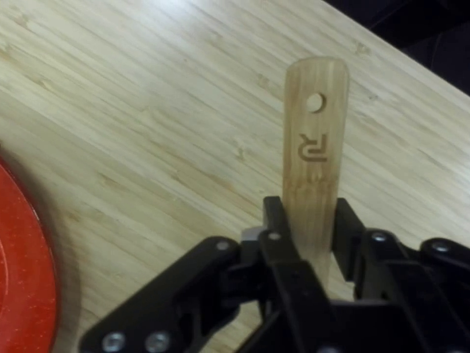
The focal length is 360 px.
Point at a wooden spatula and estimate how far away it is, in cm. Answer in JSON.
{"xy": [316, 79], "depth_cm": 14.2}
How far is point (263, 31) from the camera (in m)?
0.227
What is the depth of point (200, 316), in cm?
10.8
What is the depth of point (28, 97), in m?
0.241
